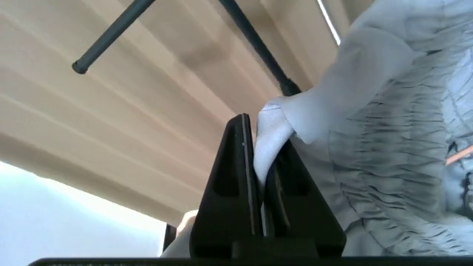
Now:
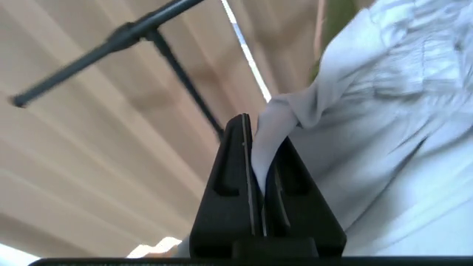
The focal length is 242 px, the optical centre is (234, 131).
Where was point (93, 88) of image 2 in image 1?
[143, 49]
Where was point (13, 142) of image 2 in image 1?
[85, 112]
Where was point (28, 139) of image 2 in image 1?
[96, 107]
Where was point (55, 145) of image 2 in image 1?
[119, 112]
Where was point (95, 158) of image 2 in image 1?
[156, 121]
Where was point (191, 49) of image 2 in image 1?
out of view
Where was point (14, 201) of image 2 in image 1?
[97, 163]
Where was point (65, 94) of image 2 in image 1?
[119, 59]
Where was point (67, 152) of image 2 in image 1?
[131, 117]
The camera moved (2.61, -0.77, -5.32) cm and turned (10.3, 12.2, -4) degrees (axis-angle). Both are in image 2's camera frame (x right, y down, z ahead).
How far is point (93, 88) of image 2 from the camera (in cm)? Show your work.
Match in image 1: (143, 49)
Lens distortion: small
With the camera's turn undone = (143, 49) rotated by (-10.3, -12.2, 4) degrees = (89, 81)
Disparity in y = 81 - 88 = -7 px, too small to triangulate
Depth by eye ≈ 60.6 cm
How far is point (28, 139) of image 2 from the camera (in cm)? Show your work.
Match in image 1: (96, 107)
Lens distortion: small
With the camera's turn undone = (96, 107) rotated by (-10.3, -12.2, 4) degrees = (19, 137)
Disparity in x = 19 - 28 = -9 px, too small to triangulate
Depth by eye ≈ 66.9 cm
